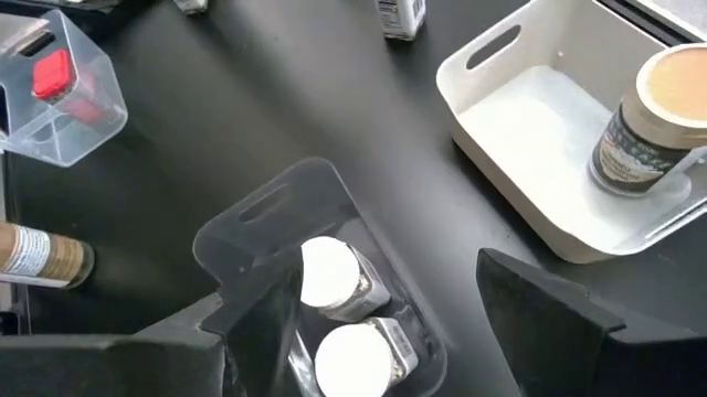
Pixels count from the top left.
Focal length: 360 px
For someone standing behind the camera and looking the same way, is the white-lidded spice jar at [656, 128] to their left or right?
(1) left (2) right
-> 2
With y measured upward from the image's bottom edge, is the y of the white lid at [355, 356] less than the y of the white-lidded spice jar?
(1) no (2) yes
-> 2
If the white lid and the white-lidded spice jar exchange spots in this image, where does the white lid sit relative to the white-lidded spice jar, left or right?
(1) right (2) left
-> 1
